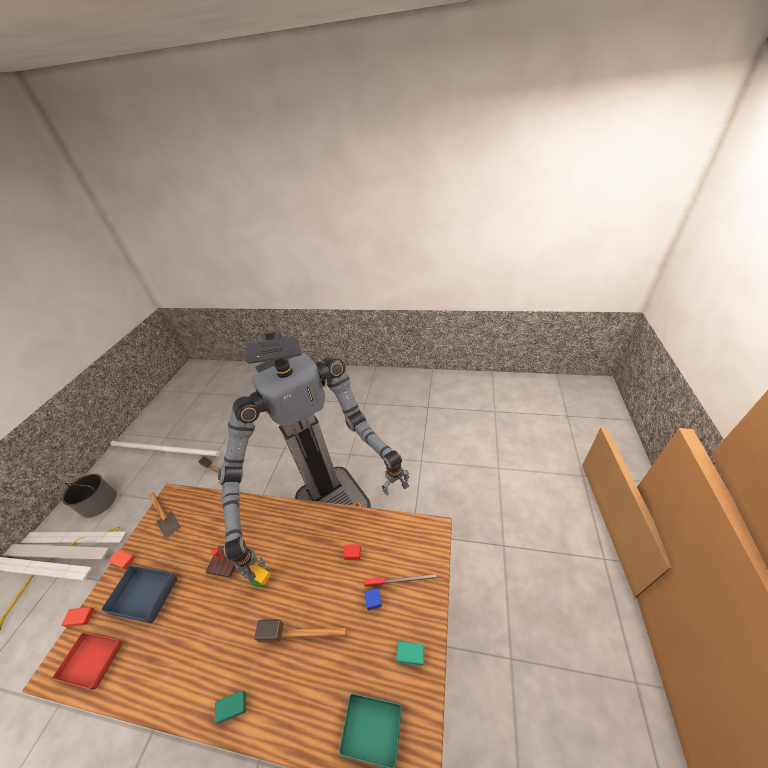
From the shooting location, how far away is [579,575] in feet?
7.065

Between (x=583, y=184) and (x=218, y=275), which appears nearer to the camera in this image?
(x=583, y=184)

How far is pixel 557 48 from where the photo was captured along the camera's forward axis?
195.6 centimetres

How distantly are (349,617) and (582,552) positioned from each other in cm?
163.4

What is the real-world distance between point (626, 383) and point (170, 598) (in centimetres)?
353.6

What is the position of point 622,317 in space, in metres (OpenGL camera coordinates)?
(1.983, 0.553, -2.944)

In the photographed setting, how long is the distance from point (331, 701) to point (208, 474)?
219.7 cm

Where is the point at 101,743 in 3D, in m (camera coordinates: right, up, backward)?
(-1.440, -1.832, -1.804)

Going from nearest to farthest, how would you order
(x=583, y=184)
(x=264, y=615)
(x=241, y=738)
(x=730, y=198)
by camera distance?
(x=241, y=738) → (x=264, y=615) → (x=730, y=198) → (x=583, y=184)

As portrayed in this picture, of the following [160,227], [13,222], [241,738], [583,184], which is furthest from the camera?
[160,227]

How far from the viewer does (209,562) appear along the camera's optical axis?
1626 millimetres

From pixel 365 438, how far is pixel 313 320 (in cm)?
213.7

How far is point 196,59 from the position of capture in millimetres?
2271

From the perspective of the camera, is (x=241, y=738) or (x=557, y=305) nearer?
(x=241, y=738)

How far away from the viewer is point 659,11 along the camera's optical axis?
1804 mm

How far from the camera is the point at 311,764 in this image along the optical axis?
1123 mm

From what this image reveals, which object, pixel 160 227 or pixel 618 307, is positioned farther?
pixel 160 227

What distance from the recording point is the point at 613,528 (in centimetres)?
225.6

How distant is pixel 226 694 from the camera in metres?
1.272

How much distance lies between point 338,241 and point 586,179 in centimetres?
182.1

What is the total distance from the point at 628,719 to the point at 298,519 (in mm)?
1839

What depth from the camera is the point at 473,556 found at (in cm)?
229.2

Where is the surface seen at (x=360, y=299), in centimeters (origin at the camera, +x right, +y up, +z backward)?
(-21.7, 78.0, -326.8)
